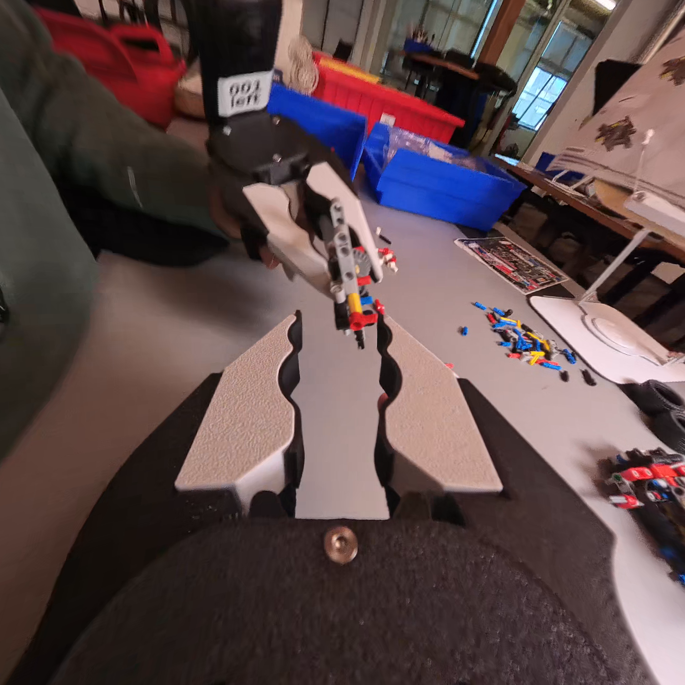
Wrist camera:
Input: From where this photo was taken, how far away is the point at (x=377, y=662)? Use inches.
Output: About 1.5 in from the camera.
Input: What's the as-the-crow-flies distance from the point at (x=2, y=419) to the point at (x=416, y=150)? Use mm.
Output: The distance is about 770 mm.
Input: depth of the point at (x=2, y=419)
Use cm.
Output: 15.4 cm from the camera.
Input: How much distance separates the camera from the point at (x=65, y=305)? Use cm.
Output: The camera is 20.2 cm from the point at (x=65, y=305).
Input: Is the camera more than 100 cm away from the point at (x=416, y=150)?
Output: No.
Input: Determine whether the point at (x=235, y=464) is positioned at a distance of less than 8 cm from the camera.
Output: Yes.
